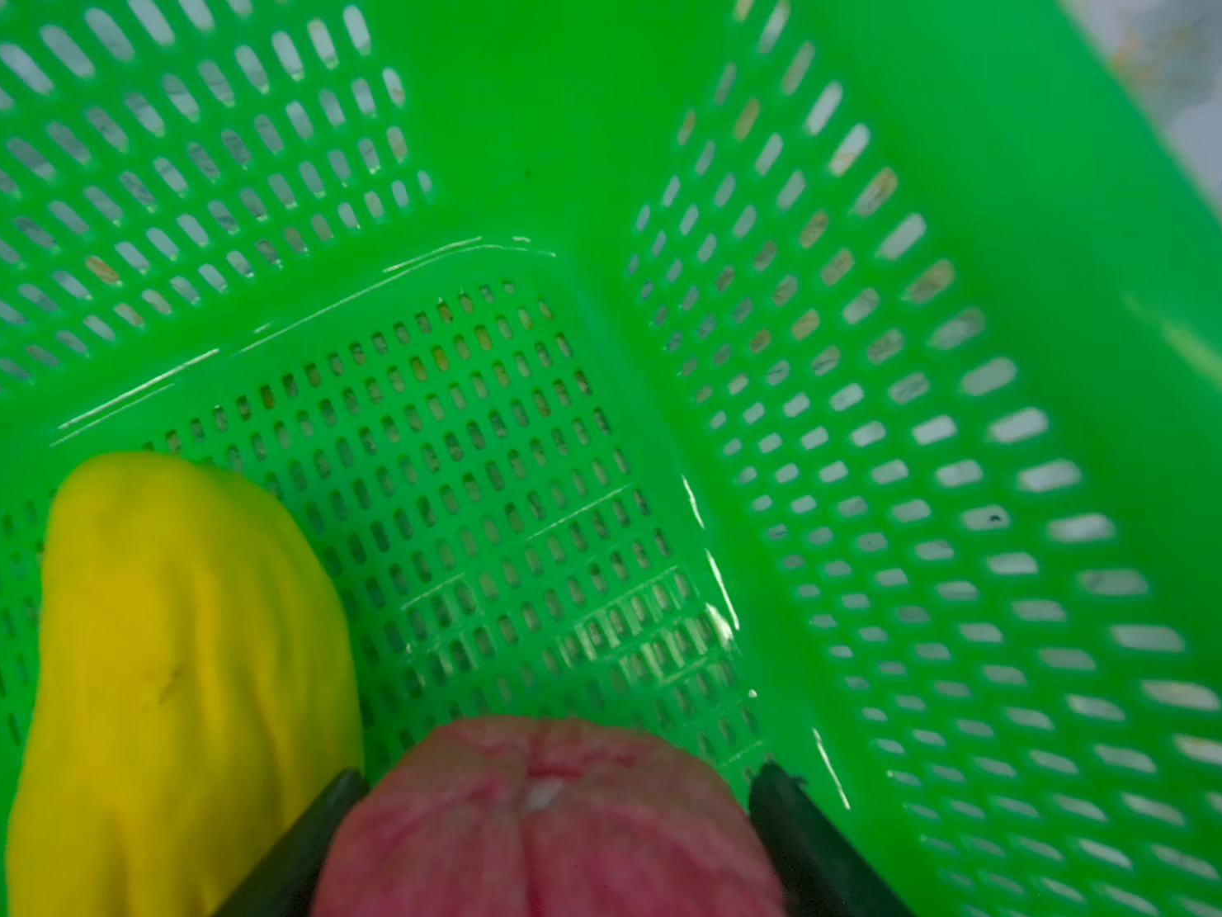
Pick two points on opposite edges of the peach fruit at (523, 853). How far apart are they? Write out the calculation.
Physical size ≈ 5.5 cm
Edge pixels: (329, 853), (766, 853)
Size in pixels = 766 - 329 = 437 px
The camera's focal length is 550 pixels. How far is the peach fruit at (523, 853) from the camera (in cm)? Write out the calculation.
Distance = focal length · physical size / size in pixels = 550 · 5.5 / 437 = 6.9 cm
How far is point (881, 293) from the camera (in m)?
0.088
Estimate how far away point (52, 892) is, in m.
0.083
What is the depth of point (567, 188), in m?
0.141
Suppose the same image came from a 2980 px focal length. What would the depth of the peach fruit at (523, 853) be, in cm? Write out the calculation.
Distance = focal length · physical size / size in pixels = 2980 · 5.5 / 437 = 37.5 cm
